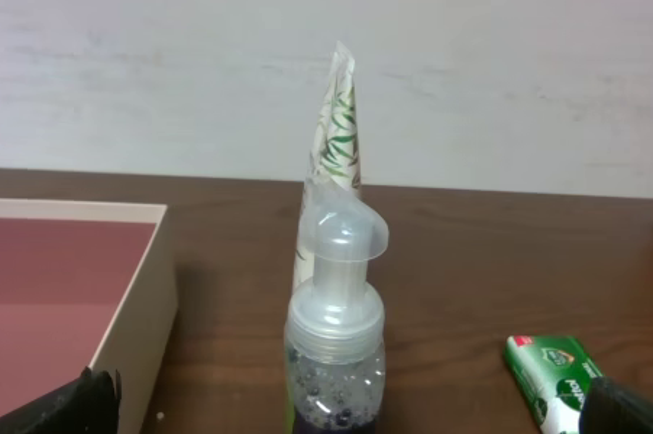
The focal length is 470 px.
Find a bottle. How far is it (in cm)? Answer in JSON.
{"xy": [333, 329], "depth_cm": 18.4}
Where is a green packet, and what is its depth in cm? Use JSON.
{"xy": [549, 363], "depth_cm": 32.0}
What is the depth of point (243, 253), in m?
0.46
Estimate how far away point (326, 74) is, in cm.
54.5
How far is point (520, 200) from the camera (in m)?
0.63
